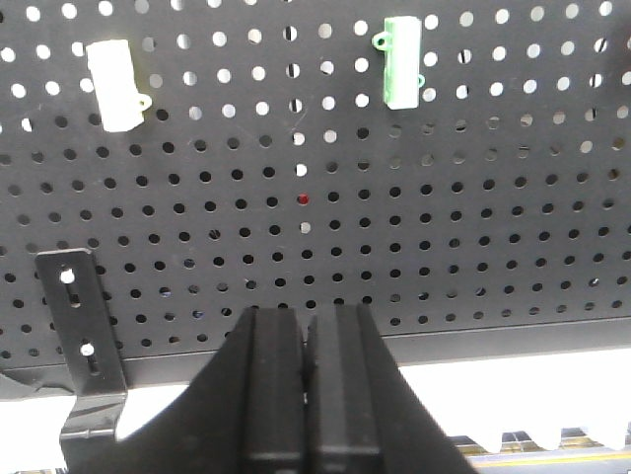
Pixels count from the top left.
Prompt: Find the true width of the white switch located at (114, 84).
Response: 0.018 m

Prompt: I'm wondering how far the white switch located at (114, 84) is from the green switch located at (401, 61).
Response: 0.126 m

